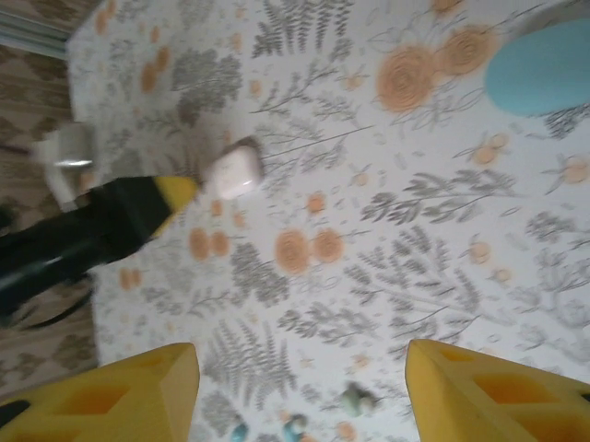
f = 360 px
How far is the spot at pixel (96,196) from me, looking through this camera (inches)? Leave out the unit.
11.8
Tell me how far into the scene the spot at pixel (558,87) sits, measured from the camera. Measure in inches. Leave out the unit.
7.1
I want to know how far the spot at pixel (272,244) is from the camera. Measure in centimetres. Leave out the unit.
35.1
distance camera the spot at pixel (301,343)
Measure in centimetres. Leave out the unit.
33.6
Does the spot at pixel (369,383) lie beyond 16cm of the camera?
yep
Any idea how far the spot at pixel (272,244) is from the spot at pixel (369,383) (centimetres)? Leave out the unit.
15.0
